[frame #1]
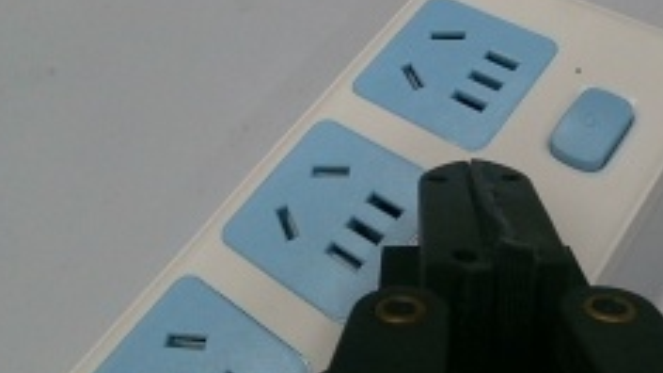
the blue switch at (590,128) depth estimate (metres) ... 0.12
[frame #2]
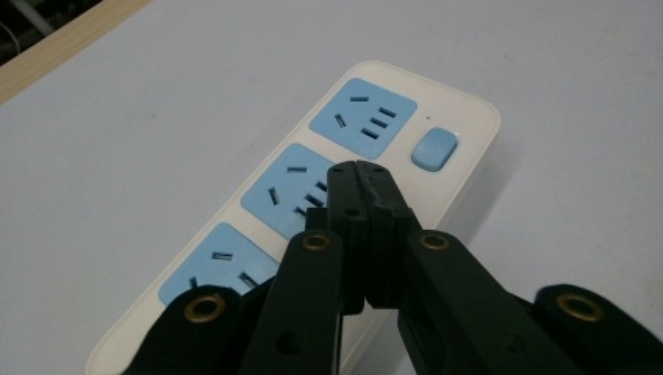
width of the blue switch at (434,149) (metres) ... 0.01
